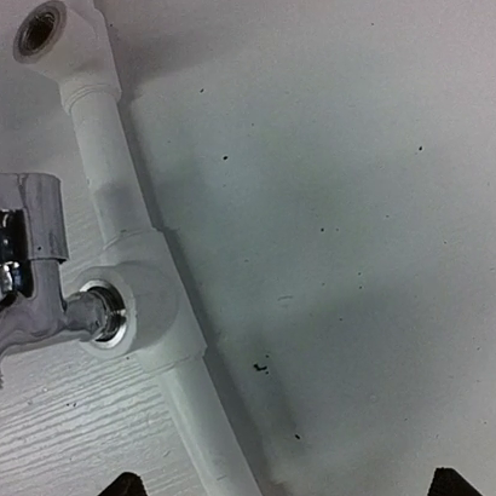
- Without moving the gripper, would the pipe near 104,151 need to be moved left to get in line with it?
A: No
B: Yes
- A: No
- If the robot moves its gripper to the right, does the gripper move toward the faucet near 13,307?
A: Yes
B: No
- B: No
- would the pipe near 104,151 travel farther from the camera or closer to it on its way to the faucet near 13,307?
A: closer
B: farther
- A: closer
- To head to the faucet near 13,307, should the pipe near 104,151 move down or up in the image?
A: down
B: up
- A: down
